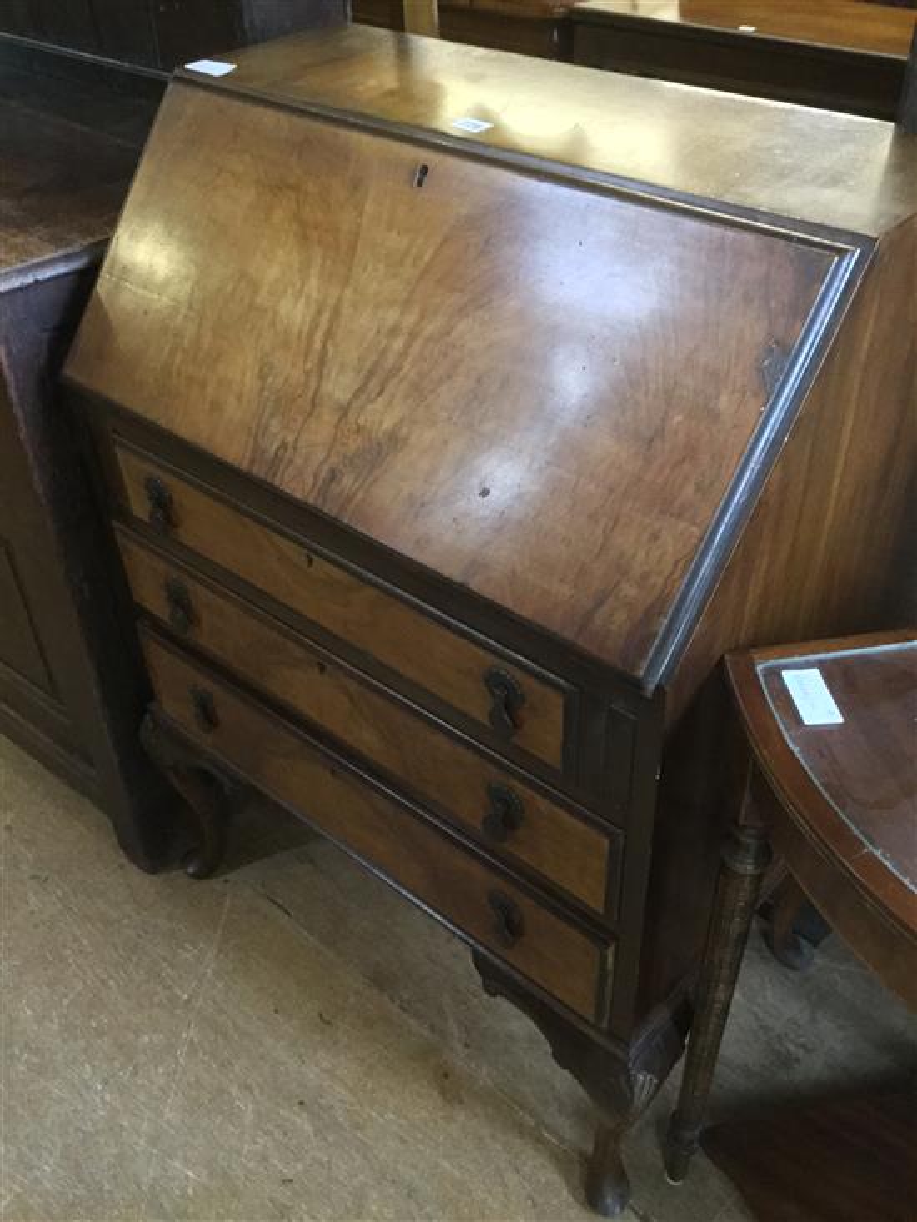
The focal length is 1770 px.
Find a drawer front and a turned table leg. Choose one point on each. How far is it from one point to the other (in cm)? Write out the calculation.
Drawer front: pixel (379, 731), depth: about 178.8 cm
Turned table leg: pixel (716, 989), depth: about 175.7 cm
Difference across the image: about 42.0 cm
Depth difference = 178.8 - 175.7 = 3.1 cm
Straight-line distance = sqrt(difference across the image^2 + depth difference^2) = sqrt(42.0^2 + 3.1^2) = 42.1 cm
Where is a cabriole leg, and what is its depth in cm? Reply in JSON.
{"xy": [599, 1077], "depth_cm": 180.5}
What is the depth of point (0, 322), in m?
1.848
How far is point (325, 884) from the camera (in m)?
2.414
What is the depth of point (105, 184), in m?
2.047
